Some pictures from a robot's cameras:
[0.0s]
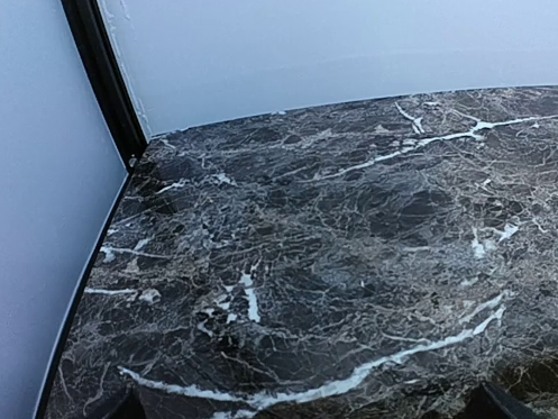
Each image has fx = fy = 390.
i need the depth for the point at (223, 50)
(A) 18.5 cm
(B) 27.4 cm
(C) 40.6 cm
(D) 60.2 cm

(C) 40.6 cm

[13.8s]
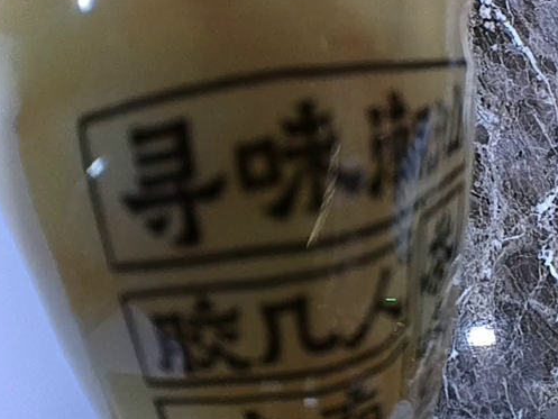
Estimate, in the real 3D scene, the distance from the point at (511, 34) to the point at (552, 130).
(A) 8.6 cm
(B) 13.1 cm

(A) 8.6 cm

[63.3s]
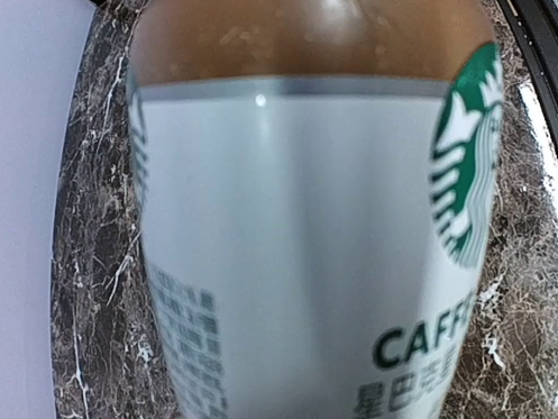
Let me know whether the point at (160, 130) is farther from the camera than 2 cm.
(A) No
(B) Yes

(B) Yes

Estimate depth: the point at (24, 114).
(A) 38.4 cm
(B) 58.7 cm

(B) 58.7 cm

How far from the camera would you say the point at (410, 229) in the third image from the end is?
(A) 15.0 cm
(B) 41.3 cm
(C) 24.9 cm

(C) 24.9 cm

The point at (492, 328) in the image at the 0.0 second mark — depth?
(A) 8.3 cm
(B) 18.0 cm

(B) 18.0 cm

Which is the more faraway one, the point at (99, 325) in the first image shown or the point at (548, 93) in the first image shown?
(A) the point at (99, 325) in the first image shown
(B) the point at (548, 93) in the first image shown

(B) the point at (548, 93) in the first image shown

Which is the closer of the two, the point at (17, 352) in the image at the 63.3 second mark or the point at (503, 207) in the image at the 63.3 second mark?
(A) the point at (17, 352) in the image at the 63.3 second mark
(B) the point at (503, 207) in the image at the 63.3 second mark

(B) the point at (503, 207) in the image at the 63.3 second mark

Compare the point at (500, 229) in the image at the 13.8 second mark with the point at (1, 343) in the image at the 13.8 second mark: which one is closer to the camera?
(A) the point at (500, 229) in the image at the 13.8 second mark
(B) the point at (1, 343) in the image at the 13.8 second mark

(A) the point at (500, 229) in the image at the 13.8 second mark

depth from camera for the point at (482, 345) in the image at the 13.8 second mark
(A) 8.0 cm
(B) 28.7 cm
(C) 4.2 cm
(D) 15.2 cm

(B) 28.7 cm

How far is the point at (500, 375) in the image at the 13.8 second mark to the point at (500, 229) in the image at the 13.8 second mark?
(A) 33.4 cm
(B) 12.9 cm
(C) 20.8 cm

(B) 12.9 cm

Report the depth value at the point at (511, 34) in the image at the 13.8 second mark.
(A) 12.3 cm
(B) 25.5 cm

(B) 25.5 cm

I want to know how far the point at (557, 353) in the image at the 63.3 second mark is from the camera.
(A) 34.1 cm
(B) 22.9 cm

(B) 22.9 cm

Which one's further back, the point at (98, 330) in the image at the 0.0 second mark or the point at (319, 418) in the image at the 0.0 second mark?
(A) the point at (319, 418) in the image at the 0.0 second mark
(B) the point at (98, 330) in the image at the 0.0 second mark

(B) the point at (98, 330) in the image at the 0.0 second mark

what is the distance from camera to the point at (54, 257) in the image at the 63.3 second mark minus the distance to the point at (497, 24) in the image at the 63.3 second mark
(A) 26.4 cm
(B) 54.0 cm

(A) 26.4 cm

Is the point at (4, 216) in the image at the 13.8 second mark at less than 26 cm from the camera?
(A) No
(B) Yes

(A) No

